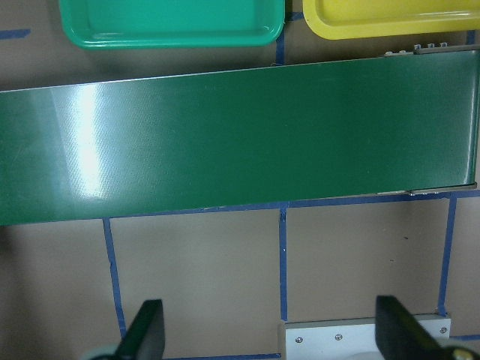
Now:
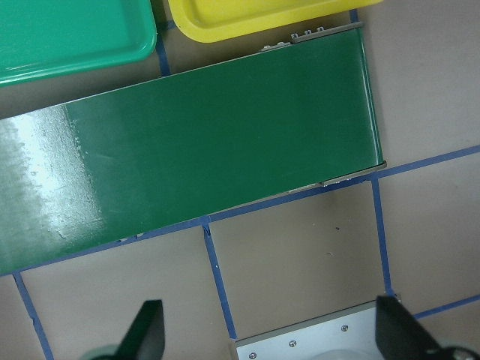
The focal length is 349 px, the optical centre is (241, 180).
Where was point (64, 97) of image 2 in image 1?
[183, 68]
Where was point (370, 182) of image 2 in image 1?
[448, 200]
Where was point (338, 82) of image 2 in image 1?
[450, 98]
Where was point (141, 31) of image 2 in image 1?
[268, 18]
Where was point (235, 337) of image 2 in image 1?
[285, 319]
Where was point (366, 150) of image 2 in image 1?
[461, 168]
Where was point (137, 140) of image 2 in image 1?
[251, 119]
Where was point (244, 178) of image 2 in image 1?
[340, 173]
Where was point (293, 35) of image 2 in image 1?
[416, 46]
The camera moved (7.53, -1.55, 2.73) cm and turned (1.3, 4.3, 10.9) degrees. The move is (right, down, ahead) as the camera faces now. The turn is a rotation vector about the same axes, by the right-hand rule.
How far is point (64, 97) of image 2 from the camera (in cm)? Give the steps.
Match in image 1: (183, 68)
Lens distortion: small
With the camera's turn undone = (183, 68) rotated by (-1.3, -4.3, -10.9) degrees = (137, 90)
Parallax in x = 137 - 64 = 73 px
Pixels from centre = 137 - 241 = -104 px
Depth = (focal length * move right - pixels from centre * move ahead) / parallax = (349 * 7.53 - (-104) * 2.73) / 73 = (2627.97 - (-283.92)) / 73 = 2911.89 / 73 = 39.9 cm
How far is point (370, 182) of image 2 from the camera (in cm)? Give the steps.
Match in image 1: (448, 200)
Lens distortion: small
With the camera's turn undone = (448, 200) rotated by (-1.3, -4.3, -10.9) degrees = (415, 171)
Parallax in x = 415 - 370 = 45 px
Pixels from centre = 415 - 241 = 174 px
Depth = (focal length * move right - pixels from centre * move ahead) / parallax = (349 * 7.53 - 174 * 2.73) / 45 = (2627.97 - 475.02) / 45 = 2152.95 / 45 = 47.8 cm
